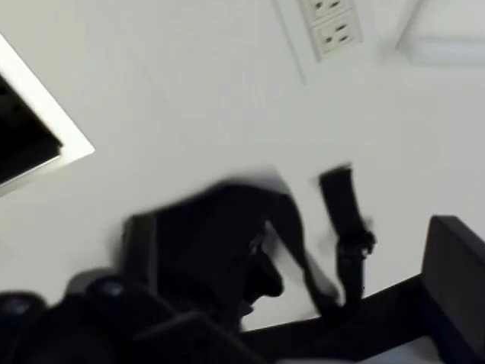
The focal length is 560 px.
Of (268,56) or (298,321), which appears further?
(298,321)

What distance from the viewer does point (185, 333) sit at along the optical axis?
95 millimetres

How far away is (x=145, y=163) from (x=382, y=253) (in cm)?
41.2

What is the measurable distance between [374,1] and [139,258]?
422 millimetres

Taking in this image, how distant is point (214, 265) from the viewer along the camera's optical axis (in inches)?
23.38

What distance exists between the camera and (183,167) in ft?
1.878

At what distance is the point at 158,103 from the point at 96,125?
0.199 ft

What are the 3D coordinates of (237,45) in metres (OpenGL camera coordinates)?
(-0.005, 0.118, -0.482)

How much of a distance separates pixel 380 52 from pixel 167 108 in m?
0.205

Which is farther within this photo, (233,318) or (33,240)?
(233,318)

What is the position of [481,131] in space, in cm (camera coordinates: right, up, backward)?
(27.0, 5.8, -66.9)

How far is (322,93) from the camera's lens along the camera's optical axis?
1.816ft

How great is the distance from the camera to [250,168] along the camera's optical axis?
0.604m

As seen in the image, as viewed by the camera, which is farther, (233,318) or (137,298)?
(233,318)

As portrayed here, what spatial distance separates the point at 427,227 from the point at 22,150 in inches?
21.61

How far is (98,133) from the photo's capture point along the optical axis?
1.663 feet

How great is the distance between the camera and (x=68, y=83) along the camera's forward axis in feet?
1.507

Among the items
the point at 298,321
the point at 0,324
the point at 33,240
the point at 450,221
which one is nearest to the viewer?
the point at 0,324

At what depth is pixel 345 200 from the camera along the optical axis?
0.679 metres

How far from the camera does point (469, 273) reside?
14.3 cm

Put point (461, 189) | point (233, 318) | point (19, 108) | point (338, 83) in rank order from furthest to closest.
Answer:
point (461, 189), point (233, 318), point (338, 83), point (19, 108)

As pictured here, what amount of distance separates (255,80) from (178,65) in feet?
0.249

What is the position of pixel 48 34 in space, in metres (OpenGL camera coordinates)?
(-0.151, 0.115, -0.422)
